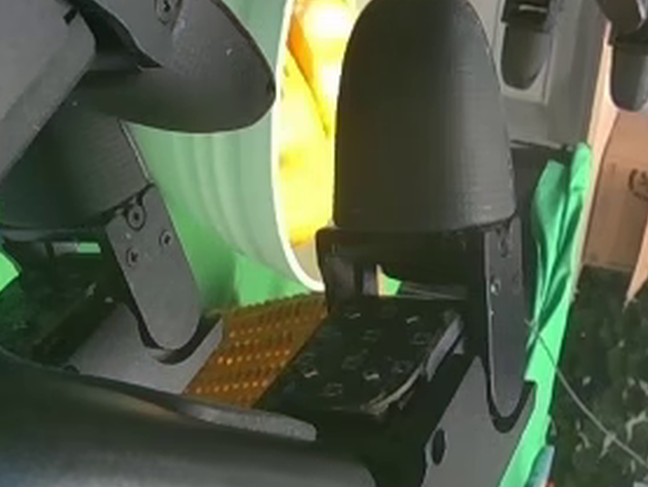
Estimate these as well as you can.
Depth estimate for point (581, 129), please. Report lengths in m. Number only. 2.36
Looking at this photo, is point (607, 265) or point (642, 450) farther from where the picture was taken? point (642, 450)
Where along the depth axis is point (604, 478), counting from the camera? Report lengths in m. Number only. 4.26
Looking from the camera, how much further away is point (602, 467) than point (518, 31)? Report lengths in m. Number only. 3.69
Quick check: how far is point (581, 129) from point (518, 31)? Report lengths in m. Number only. 1.91
